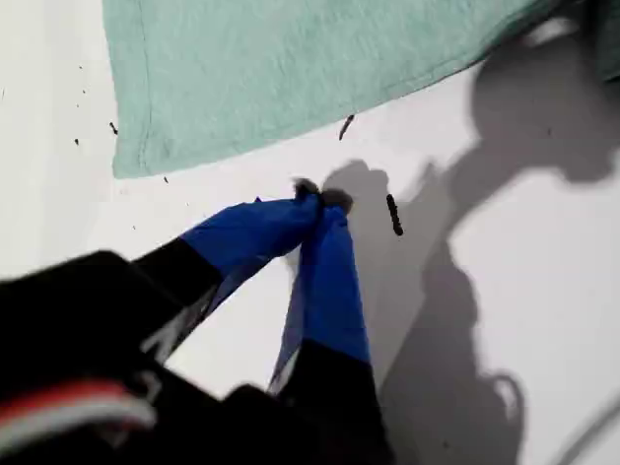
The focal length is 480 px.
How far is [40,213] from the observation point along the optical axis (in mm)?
277

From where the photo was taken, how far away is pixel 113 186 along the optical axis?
24.6cm

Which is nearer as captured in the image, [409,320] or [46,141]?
[409,320]

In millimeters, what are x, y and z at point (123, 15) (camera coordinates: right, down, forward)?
(-86, -100, 225)

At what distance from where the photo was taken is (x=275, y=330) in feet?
0.660

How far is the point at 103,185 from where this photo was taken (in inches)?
9.86

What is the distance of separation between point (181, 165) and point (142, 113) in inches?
1.40

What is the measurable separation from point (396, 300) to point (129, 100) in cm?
15.8

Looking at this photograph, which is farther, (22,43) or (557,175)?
(22,43)

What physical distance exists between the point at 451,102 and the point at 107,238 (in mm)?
181

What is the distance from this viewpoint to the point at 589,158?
136 millimetres

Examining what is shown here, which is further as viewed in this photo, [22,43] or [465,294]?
[22,43]

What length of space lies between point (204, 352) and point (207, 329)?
0.011 meters

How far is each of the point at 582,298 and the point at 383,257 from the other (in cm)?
6.2

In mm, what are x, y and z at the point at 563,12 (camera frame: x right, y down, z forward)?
(71, -62, 138)

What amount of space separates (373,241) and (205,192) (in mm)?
80

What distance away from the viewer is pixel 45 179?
27.2cm

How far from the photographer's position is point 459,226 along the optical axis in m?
0.156

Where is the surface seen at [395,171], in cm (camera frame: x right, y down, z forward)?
(3.0, -2.1, 16.7)

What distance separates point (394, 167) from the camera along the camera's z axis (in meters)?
0.167

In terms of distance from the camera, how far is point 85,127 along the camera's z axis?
0.829ft
